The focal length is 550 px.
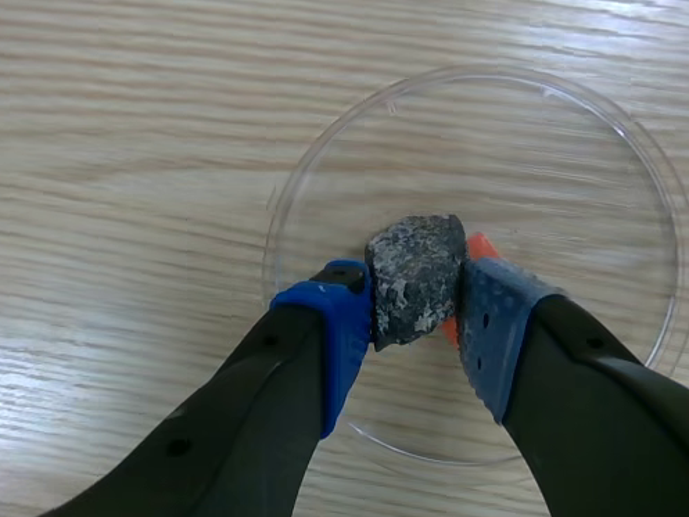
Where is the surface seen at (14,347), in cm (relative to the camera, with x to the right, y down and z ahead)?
(-8.5, 2.3, 14.3)

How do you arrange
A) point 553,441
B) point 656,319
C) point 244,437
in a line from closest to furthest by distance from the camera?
point 244,437 < point 553,441 < point 656,319

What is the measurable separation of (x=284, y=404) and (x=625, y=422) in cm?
5.6

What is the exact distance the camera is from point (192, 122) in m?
0.128

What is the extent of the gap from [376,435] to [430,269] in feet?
0.145

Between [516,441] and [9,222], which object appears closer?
[516,441]

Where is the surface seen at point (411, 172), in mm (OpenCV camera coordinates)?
(15, -19, 124)

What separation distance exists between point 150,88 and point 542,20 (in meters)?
0.088

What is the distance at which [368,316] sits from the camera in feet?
0.437

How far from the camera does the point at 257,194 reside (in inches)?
5.09

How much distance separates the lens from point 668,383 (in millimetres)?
83

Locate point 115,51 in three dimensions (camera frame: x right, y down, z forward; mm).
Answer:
(-52, -47, 128)

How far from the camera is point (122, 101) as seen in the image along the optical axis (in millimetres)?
130

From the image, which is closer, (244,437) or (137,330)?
(244,437)

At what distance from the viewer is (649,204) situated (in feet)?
0.389

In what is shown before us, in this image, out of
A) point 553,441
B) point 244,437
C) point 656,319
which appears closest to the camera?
point 244,437

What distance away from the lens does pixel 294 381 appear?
98mm

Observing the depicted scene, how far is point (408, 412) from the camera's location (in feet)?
0.437

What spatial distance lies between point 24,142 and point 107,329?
0.049 metres

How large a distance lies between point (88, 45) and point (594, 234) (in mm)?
123

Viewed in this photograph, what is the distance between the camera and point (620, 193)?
119 millimetres

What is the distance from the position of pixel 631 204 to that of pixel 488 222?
0.104ft

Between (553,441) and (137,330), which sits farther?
(137,330)
